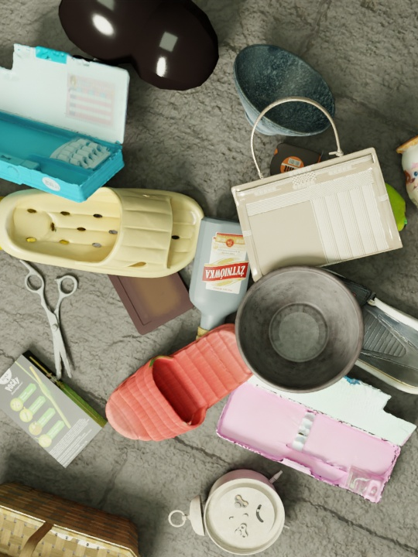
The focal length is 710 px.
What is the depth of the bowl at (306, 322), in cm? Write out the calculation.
Edges: (234, 327), (363, 327)
True span parallel to the image plane ≈ 15.1 cm
Span in pixels = 363 - 234 = 129 px
Distance from the camera = focal length · true span / span in pixels = 710 · 15.1 / 129 = 83.1 cm
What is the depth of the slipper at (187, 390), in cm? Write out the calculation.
Edges: (109, 424), (243, 359)
True span parallel to the image plane ≈ 18.9 cm
Span in pixels = √((243 - 109)² + (424 - 359)²) = 149 px
Distance from the camera = focal length · true span / span in pixels = 710 · 18.9 / 149 = 90.1 cm
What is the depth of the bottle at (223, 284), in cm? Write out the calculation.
Edges: (217, 219), (201, 336)
True span parallel to the image plane ≈ 15.0 cm
Span in pixels = √((217 - 201)² + (336 - 219)²) = 118 px
Distance from the camera = focal length · true span / span in pixels = 710 · 15.0 / 118 = 90.3 cm
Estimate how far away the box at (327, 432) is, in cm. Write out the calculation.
Edges: (227, 397), (394, 467)
True span parallel to the image plane ≈ 23.3 cm
Span in pixels = √((394 - 227)² + (467 - 397)²) = 181 px
Distance from the camera = focal length · true span / span in pixels = 710 · 23.3 / 181 = 91.4 cm
